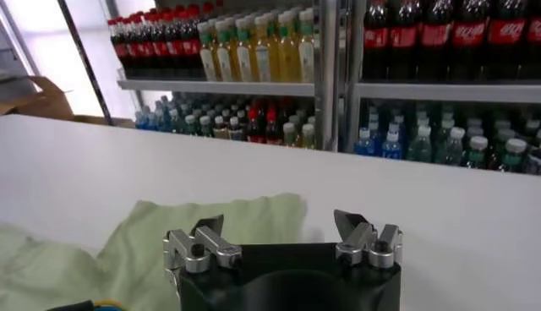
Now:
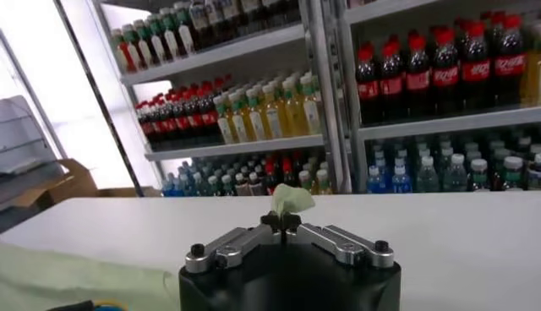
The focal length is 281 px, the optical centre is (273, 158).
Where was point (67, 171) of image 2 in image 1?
[40, 90]
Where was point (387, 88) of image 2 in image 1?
[398, 39]
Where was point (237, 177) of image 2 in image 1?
[217, 119]
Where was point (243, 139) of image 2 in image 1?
[227, 78]
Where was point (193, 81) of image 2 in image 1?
[179, 3]
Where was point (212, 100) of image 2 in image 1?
[196, 27]
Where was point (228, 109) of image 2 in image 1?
[214, 40]
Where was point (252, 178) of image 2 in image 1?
[232, 123]
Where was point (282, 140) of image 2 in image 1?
[270, 85]
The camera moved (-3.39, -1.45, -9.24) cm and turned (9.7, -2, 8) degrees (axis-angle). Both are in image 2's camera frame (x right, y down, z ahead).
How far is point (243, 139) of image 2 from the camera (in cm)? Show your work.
Same point in image 1: (227, 78)
Lens distortion: small
With the camera's turn undone = (227, 78) rotated by (-9.7, 2, -8) degrees = (231, 134)
Parallax in x = 231 - 243 = -12 px
Pixels from centre = 231 - 273 = -42 px
Depth = (focal length · move right - pixels from centre · move ahead) / parallax = (281 · (-3.39) - (-42) · (-9.24)) / (-12) = (-952.59 - 388.08) / (-12) = -1340.67 / (-12) = 111.7 cm
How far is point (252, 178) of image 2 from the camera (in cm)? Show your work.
Same point in image 1: (232, 123)
Lens distortion: small
With the camera's turn undone = (232, 123) rotated by (-9.7, 2, -8) degrees = (241, 176)
Parallax in x = 241 - 252 = -11 px
Pixels from centre = 241 - 273 = -32 px
Depth = (focal length · move right - pixels from centre · move ahead) / parallax = (281 · (-3.39) - (-32) · (-9.24)) / (-11) = (-952.59 - 295.68) / (-11) = -1248.27 / (-11) = 113.5 cm
